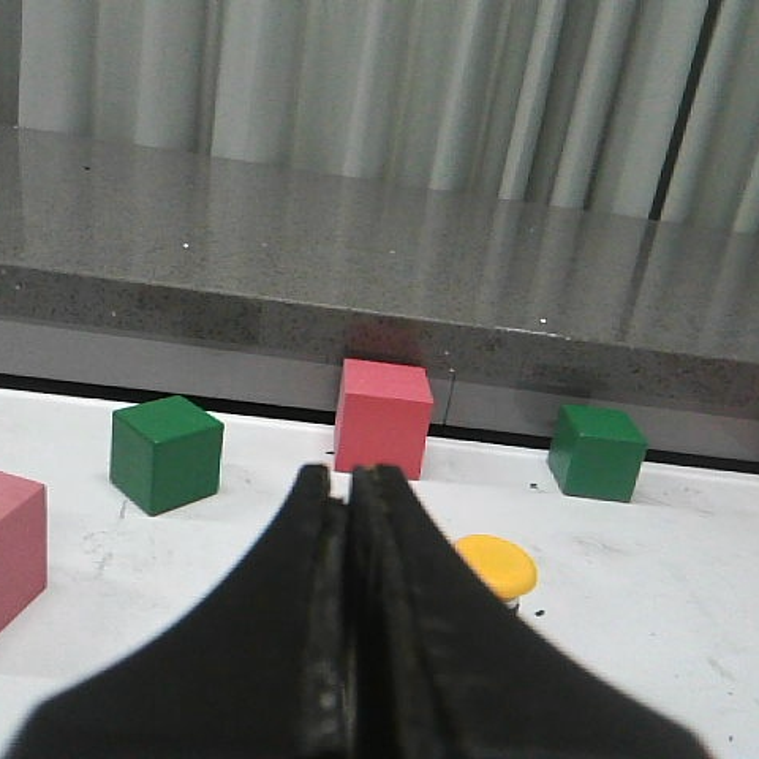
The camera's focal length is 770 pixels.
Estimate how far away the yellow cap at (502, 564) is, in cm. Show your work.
True span ≈ 3.5 cm
Edge pixels: (473, 535), (530, 592)
Apparent span = √((530 − 473)² + (592 − 535)²) = 81 px
Distance = focal length × true span / apparent span = 770 × 3.5 / 81 = 33.3 cm
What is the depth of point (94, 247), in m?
0.612
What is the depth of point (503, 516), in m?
0.509
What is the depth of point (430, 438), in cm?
59.8
